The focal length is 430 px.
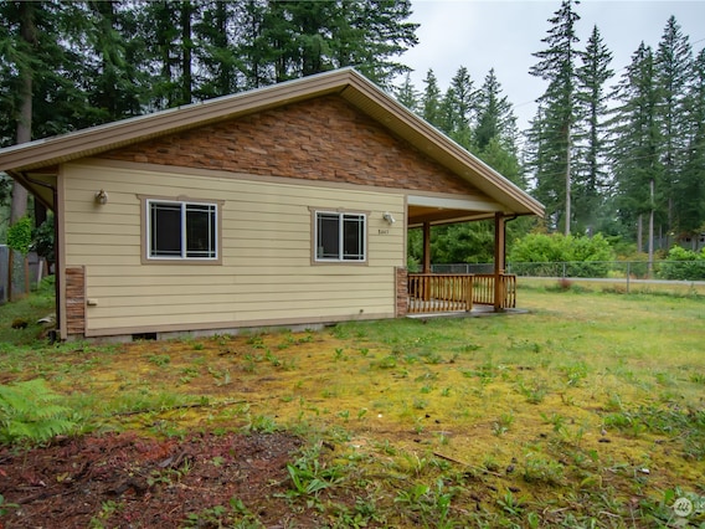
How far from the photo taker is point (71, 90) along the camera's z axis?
16205 millimetres

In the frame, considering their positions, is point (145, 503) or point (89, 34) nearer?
point (145, 503)

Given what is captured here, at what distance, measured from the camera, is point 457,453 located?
9.16ft

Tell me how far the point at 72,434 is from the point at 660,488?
366 centimetres

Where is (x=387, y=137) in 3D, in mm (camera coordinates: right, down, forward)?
(747, -2661, 8876)

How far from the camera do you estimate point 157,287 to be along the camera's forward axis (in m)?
7.00

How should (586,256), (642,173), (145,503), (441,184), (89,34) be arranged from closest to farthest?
(145,503), (441,184), (89,34), (586,256), (642,173)

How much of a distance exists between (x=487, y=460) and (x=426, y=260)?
35.3ft

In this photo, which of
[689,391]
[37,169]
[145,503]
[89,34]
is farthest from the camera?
[89,34]

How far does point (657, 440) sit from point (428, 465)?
181 centimetres

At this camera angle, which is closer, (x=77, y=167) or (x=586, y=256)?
(x=77, y=167)

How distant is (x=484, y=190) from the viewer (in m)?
9.79

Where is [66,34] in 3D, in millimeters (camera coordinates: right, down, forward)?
(-9235, -7448, 14134)

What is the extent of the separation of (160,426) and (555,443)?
284 centimetres

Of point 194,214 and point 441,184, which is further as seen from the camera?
point 441,184

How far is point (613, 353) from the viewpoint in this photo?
5907 mm

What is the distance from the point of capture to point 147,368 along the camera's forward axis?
5273 millimetres

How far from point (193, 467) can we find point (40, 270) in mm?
17166

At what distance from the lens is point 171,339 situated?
710 centimetres

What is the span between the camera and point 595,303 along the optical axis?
12.9 meters

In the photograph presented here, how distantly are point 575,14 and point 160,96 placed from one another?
26.3 metres

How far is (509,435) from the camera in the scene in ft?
10.2

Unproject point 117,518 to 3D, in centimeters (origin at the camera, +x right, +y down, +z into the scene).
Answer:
(-109, 118, 202)
